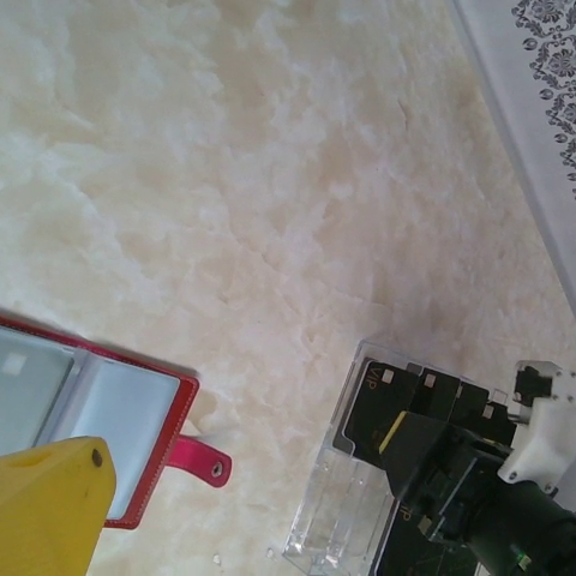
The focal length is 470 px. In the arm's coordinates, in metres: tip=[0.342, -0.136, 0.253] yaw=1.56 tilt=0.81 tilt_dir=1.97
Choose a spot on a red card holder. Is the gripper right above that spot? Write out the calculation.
Red card holder: pixel (177, 450)
Spot straight below the gripper: (52, 302)
Error right in the image: about 0.065 m
Error up in the image: about -0.110 m
Image right, in the arm's axes = (cos(yaw), sin(yaw)) = (cos(1.56), sin(1.56)) = (0.011, 1.000)
Image up, in the arm's axes = (-sin(yaw), cos(yaw)) = (-1.000, 0.011)
Move = error right * image right + error up * image up = 0.065 * (0.011, 1.000) + (-0.110) * (-1.000, 0.011) = (0.111, 0.064) m
New position = tip + move = (0.342, -0.136) + (0.111, 0.064) = (0.453, -0.072) m
Distance to move = sqrt(0.111^2 + 0.064^2) = 0.128 m
Lined up (within 0.02 m)? 0.128 >= 0.02, so no
